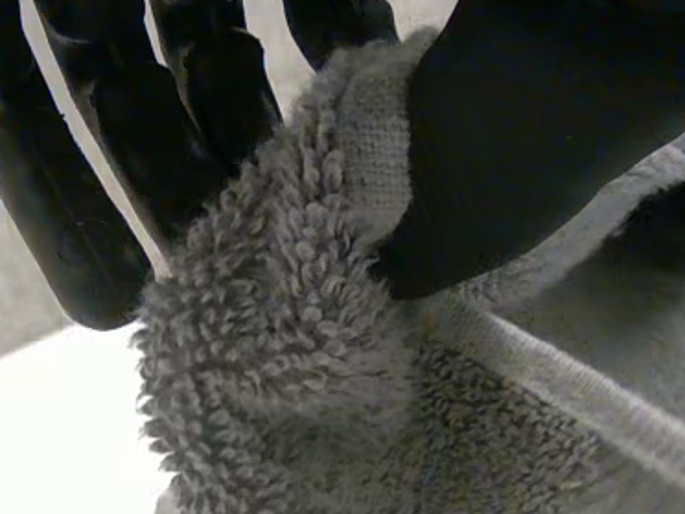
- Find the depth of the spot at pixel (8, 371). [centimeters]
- Along the camera's viewing axis, the spot at pixel (8, 371) is 61.5 cm out.
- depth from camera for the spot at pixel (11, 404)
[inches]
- From the viewpoint of this photo, the spot at pixel (11, 404) is 21.4 in away.
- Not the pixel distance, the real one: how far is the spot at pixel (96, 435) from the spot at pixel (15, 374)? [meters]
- In the real scene, the spot at pixel (96, 435) and the spot at pixel (15, 374) are separated by 0.176 m, point to point.
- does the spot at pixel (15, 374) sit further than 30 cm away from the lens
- yes
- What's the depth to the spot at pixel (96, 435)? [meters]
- From the lens, the spot at pixel (96, 435) is about 0.468 m away.
